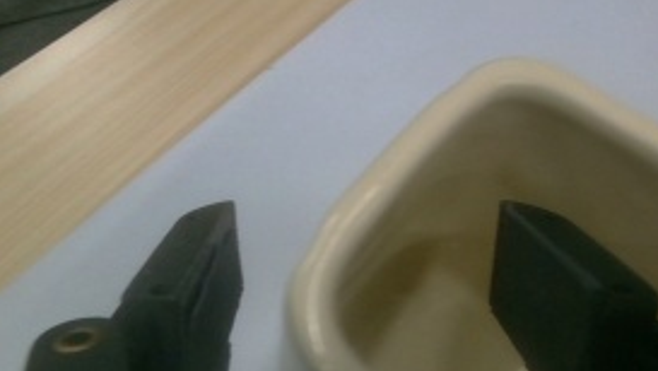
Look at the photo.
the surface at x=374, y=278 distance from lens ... 18.6 cm
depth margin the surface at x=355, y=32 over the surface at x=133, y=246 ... 7.0 cm
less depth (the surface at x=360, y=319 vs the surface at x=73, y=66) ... the surface at x=360, y=319
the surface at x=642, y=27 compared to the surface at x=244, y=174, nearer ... the surface at x=244, y=174
